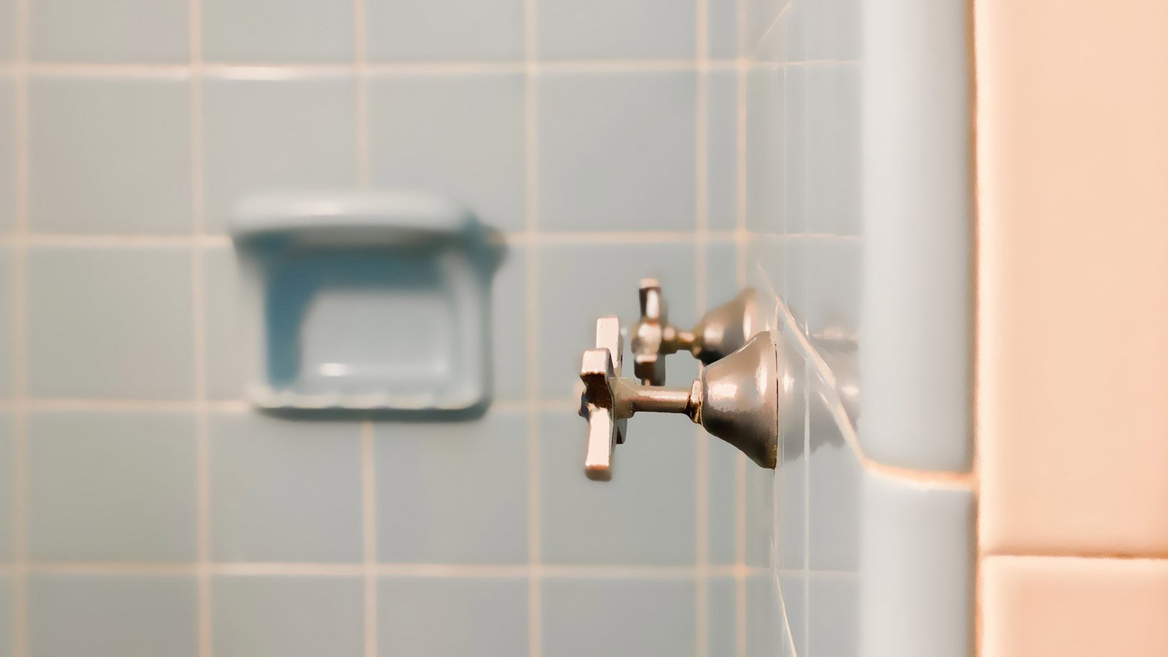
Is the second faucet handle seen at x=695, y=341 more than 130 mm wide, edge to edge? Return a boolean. False
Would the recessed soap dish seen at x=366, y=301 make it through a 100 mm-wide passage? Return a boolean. False
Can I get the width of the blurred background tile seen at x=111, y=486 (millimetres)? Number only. 111
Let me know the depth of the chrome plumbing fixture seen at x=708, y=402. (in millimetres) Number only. 505
